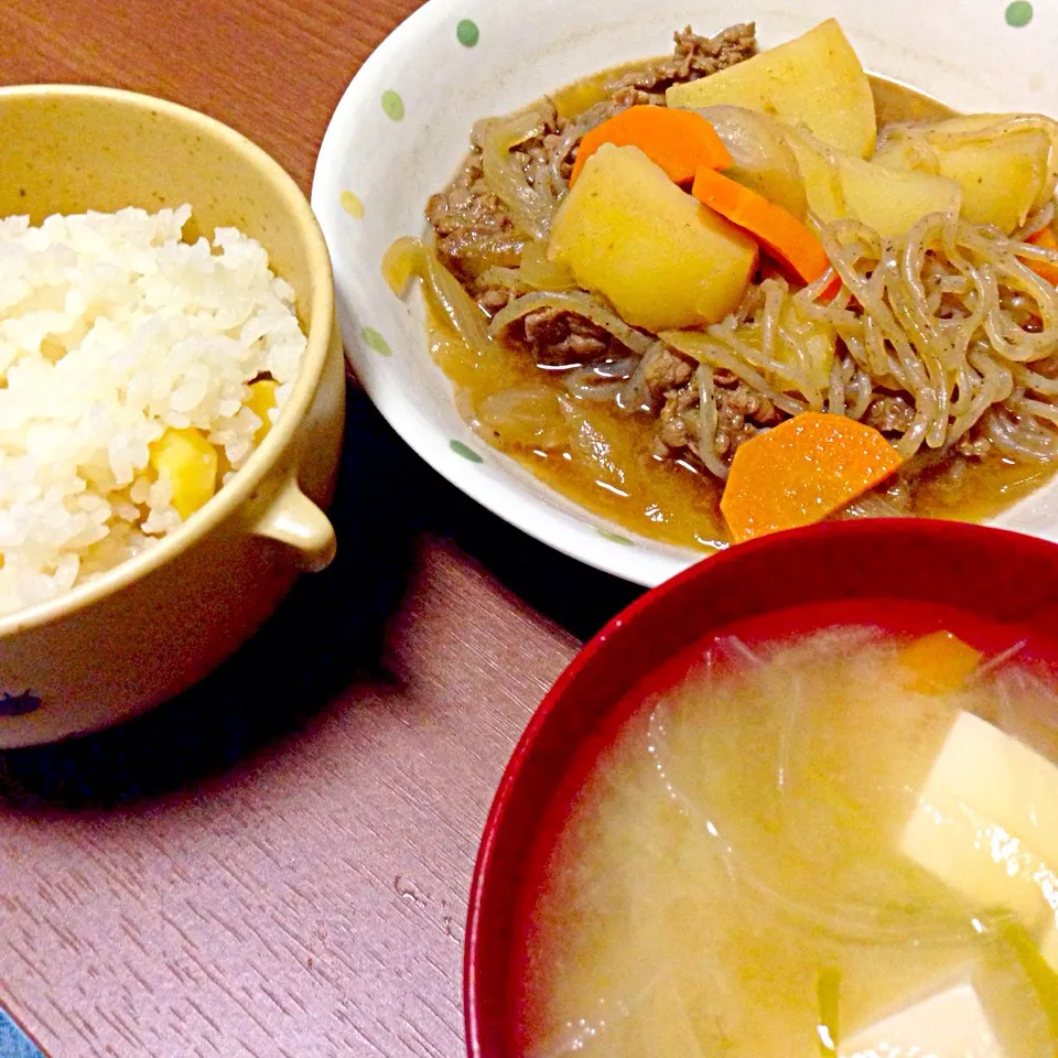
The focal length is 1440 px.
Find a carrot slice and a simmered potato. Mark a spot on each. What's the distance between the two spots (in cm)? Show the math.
Carrot slice: pixel (801, 473), depth ≈ 33.7 cm
Simmered potato: pixel (649, 244), depth ≈ 33.6 cm
Offset across the image ≈ 6.4 cm
Depth offset = 33.7 − 33.6 = 0.1 cm
Straight-line distance = √(offset across the image² + depth offset²) = √(6.4² + 0.1²) = 6.4 cm
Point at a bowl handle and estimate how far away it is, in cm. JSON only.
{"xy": [299, 528], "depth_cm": 26.7}
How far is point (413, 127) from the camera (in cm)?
37.0
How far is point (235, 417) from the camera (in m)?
0.30
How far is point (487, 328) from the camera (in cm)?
36.5
